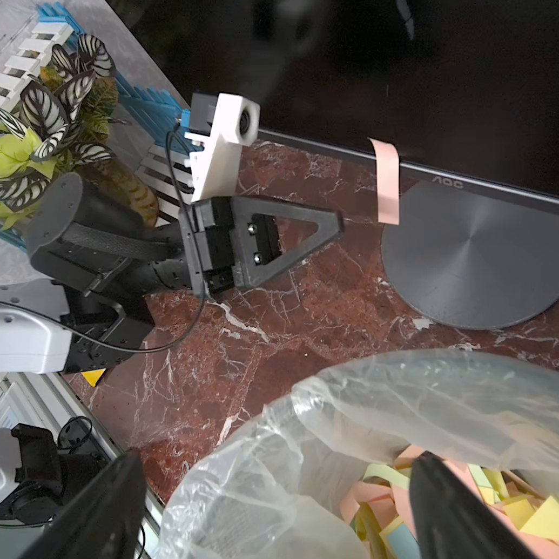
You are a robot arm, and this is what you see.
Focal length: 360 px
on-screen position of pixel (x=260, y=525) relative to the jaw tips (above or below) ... below
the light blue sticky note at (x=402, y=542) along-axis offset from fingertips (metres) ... 0.101
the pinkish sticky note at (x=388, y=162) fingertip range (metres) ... 0.254
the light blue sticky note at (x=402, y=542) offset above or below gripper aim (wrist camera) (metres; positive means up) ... -0.219
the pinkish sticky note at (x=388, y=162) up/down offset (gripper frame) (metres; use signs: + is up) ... 0.024
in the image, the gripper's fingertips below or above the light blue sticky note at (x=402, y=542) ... above
